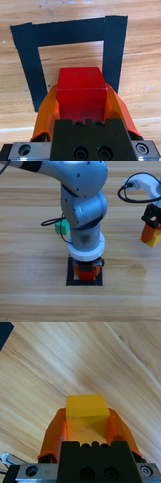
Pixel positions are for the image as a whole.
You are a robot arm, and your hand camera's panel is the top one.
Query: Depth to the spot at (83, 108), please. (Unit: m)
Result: 0.115 m.
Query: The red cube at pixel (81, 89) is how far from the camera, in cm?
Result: I'd say 10.6 cm.
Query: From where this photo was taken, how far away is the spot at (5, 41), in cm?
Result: Approximately 11.7 cm.
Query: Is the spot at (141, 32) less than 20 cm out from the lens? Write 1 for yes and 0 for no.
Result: 1
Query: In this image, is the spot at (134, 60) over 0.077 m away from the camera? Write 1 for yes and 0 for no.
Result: 1
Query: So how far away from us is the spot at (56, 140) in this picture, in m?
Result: Roughly 0.067 m.
